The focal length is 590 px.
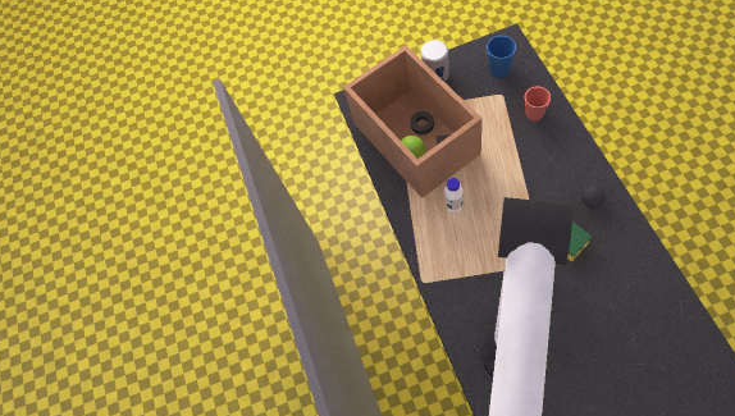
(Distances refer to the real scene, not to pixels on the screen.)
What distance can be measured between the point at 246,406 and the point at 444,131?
1338 mm

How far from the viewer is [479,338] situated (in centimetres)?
134.8

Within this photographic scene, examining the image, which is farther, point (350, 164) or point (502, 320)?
point (350, 164)

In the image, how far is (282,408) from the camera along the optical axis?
2.24 metres

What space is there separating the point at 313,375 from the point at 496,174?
2.278 feet

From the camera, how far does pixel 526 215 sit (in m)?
0.76

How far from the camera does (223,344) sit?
93.91 inches

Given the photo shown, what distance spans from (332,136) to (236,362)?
1.06m

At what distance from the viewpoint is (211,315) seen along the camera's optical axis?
244.6 cm

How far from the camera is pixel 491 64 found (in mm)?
1604

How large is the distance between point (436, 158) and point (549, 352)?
51.5 centimetres

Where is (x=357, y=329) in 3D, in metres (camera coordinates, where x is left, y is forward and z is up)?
(0.035, 2.326, -0.472)

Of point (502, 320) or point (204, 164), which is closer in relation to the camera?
point (502, 320)

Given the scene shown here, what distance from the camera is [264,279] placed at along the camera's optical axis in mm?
2477

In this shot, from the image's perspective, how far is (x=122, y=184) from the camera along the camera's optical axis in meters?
2.78

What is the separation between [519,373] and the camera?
70.6cm

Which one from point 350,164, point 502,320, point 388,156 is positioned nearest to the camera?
point 502,320

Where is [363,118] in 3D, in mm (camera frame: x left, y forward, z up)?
(11, 1524, 230)

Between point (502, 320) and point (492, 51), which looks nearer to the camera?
point (502, 320)

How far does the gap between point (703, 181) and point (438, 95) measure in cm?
148.7

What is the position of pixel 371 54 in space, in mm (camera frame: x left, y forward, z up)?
(-23, 2898, 751)

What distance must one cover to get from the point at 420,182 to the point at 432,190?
87 millimetres

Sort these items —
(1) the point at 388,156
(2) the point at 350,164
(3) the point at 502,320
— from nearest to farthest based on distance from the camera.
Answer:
(3) the point at 502,320 → (1) the point at 388,156 → (2) the point at 350,164
